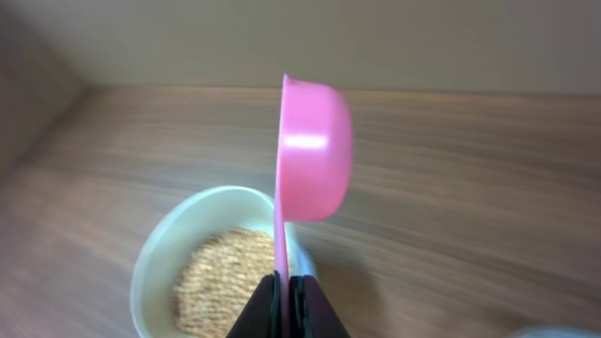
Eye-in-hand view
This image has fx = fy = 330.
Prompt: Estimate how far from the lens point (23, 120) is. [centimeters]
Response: Roughly 78.2cm

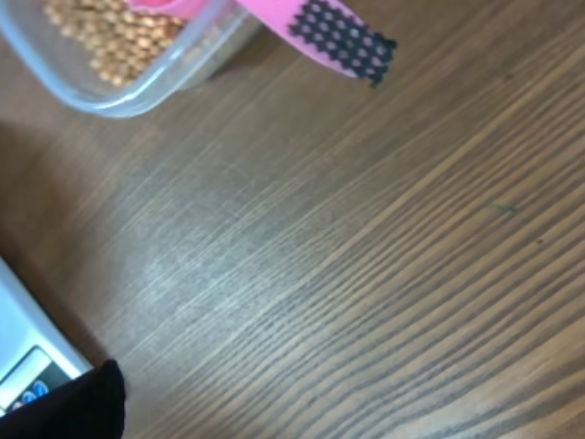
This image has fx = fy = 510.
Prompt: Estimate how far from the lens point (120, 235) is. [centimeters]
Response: Roughly 34.3cm

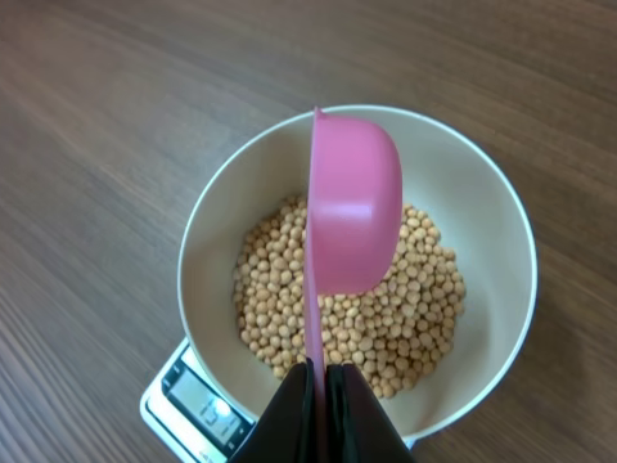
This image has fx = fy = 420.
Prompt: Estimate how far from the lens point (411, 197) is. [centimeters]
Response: Roughly 25.5cm

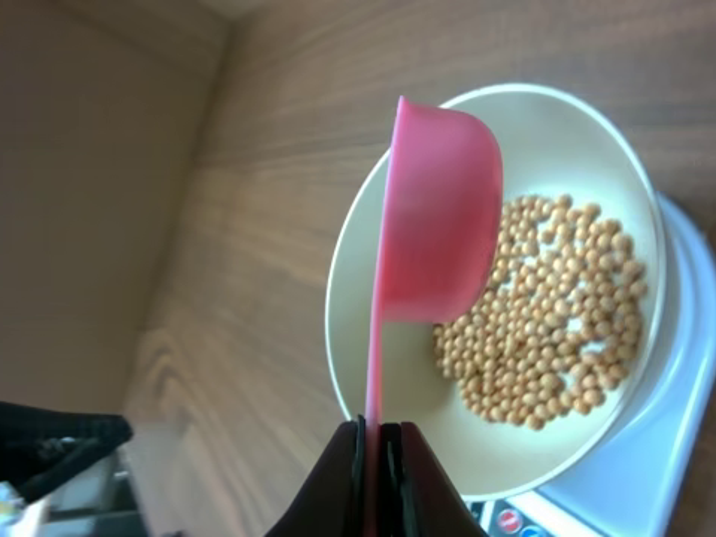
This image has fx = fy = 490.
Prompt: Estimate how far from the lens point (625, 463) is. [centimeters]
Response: Roughly 20.0cm

